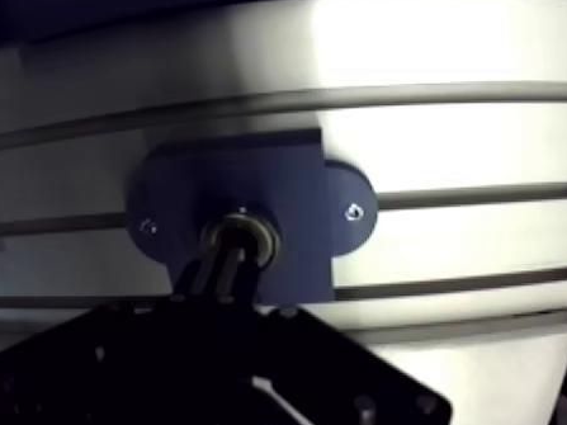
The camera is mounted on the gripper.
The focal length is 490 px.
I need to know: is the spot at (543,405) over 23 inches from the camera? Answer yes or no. No.
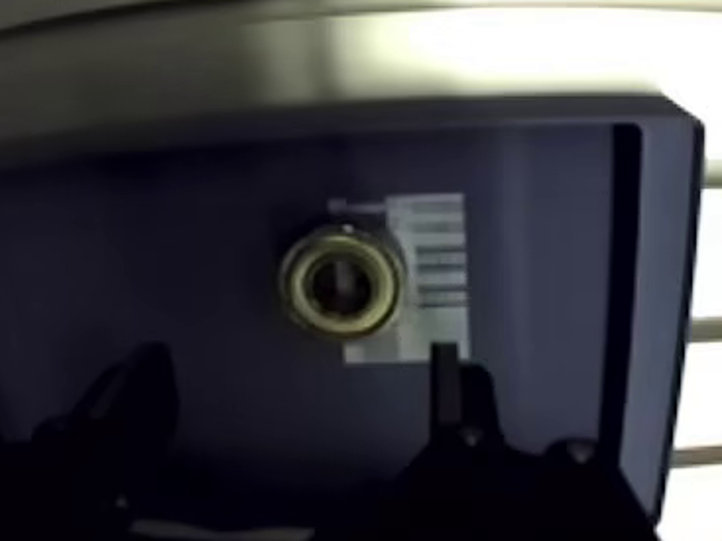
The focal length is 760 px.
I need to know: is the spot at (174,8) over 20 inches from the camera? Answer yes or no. No.
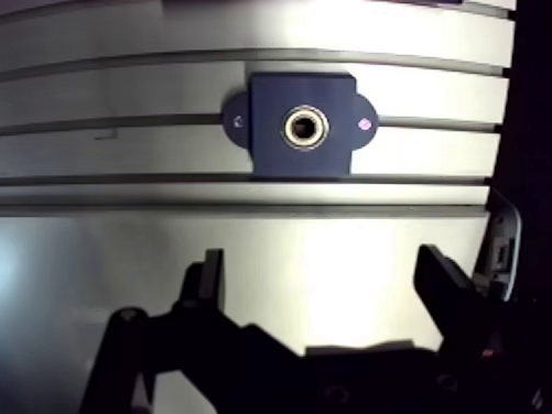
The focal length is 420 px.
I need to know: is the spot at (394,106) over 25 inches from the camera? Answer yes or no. No.
